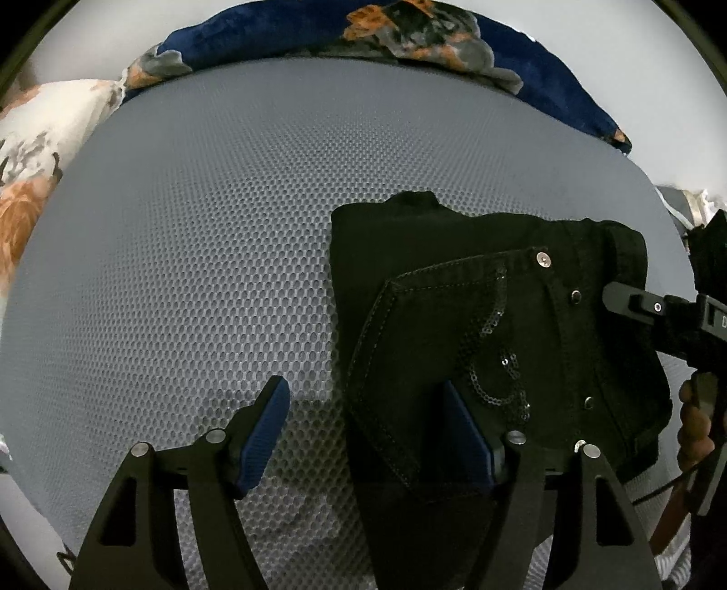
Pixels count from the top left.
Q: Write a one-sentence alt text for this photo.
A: Robot grippers work around a crumpled black garment with metal buttons on a grey textured surface.
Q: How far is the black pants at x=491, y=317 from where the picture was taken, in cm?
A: Its depth is about 13.0 cm.
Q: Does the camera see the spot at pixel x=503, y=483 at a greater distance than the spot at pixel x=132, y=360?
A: No
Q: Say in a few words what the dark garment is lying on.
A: a grey textured surface
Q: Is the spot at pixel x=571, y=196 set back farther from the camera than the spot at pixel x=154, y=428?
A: Yes
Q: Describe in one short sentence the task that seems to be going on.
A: Robot grippers seem to be handling or folding a dark garment.
